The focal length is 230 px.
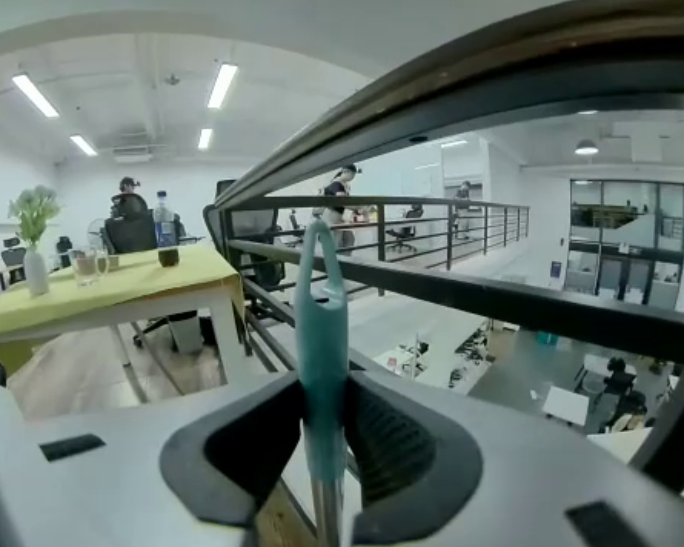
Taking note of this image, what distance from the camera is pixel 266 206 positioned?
4.389 ft

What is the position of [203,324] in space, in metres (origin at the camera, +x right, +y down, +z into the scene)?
(-1.030, 0.400, 1.551)

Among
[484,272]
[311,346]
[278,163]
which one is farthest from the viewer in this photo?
[484,272]

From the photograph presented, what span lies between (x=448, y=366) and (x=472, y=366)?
1071 millimetres

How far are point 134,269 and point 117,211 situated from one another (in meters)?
1.150

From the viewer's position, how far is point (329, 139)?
0.301 metres

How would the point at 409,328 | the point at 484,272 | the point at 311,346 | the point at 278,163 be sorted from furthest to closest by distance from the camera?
1. the point at 484,272
2. the point at 409,328
3. the point at 278,163
4. the point at 311,346

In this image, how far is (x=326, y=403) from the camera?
0.098m

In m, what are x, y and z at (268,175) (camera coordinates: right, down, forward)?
(-0.175, -0.233, 0.508)

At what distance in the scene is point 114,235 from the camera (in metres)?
1.184

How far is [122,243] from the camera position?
1217 millimetres

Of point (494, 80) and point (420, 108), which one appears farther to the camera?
point (420, 108)

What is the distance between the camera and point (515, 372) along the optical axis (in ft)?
13.558

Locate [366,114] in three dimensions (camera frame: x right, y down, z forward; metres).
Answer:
(0.031, -0.185, 0.236)

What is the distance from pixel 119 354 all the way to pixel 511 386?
5793mm

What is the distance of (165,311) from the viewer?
42.6cm

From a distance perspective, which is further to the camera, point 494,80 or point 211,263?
point 211,263

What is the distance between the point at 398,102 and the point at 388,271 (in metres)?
0.192

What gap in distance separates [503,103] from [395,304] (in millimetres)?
1912

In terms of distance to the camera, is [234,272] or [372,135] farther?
[234,272]

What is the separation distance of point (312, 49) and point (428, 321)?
8.663ft

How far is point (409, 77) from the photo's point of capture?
0.182 meters

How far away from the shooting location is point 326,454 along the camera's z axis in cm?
9.9
